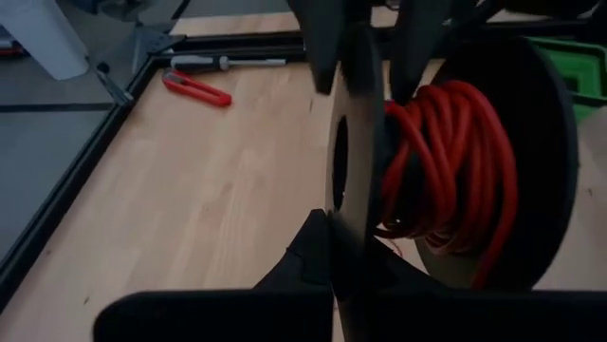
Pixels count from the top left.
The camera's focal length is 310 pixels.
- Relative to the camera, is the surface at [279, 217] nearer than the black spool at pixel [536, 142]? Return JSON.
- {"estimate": false}
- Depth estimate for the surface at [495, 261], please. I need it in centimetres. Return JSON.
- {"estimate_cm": 8.1}
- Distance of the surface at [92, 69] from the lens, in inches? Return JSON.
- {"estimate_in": 82.6}
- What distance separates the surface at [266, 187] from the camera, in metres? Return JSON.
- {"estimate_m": 0.381}
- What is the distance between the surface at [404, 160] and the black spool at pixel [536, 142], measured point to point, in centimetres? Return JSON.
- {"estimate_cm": 3.2}
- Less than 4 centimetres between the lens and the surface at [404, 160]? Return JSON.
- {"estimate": false}
